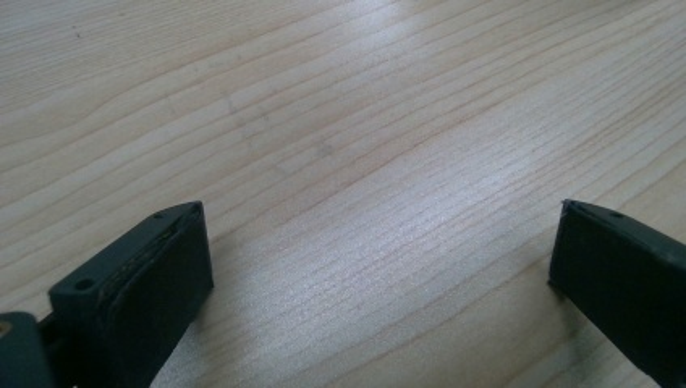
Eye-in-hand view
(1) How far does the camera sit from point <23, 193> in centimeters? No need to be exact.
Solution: 11 cm
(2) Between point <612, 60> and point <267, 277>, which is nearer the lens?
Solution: point <267, 277>
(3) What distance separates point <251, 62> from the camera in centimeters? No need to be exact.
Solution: 13 cm
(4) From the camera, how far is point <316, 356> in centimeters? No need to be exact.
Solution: 9 cm
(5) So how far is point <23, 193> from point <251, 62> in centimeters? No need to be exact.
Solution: 9 cm
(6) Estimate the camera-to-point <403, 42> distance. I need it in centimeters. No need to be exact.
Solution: 14 cm
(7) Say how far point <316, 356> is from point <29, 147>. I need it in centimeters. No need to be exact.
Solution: 12 cm
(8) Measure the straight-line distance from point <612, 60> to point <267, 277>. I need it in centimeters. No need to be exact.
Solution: 15 cm
